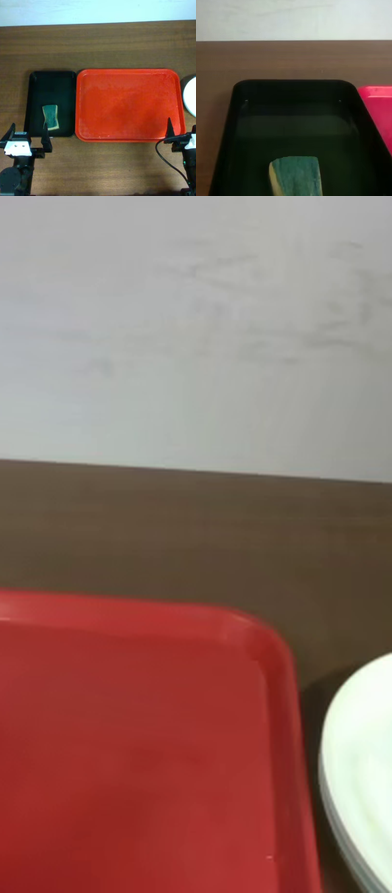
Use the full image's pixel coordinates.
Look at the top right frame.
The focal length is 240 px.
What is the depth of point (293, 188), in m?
0.234
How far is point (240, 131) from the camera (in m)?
0.336
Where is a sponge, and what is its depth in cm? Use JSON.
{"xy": [295, 178], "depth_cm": 24.2}
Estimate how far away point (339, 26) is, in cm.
62.4
